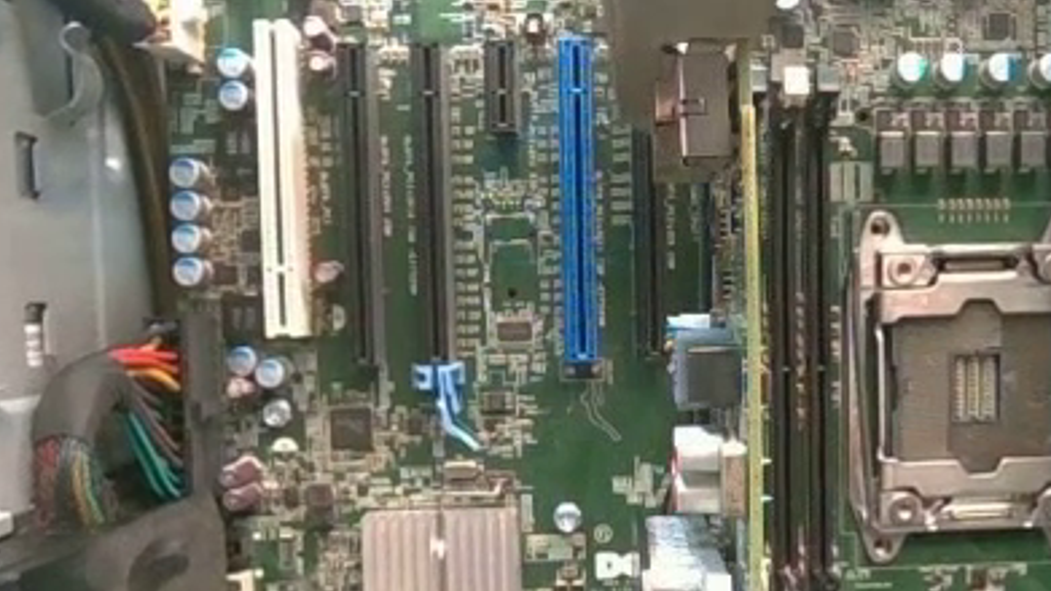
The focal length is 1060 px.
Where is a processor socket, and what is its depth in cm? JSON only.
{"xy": [971, 339], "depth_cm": 31.0}
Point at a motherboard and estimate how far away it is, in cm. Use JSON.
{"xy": [458, 280], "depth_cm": 30.5}
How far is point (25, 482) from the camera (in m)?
0.233
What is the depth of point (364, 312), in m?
0.301
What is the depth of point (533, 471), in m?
0.309
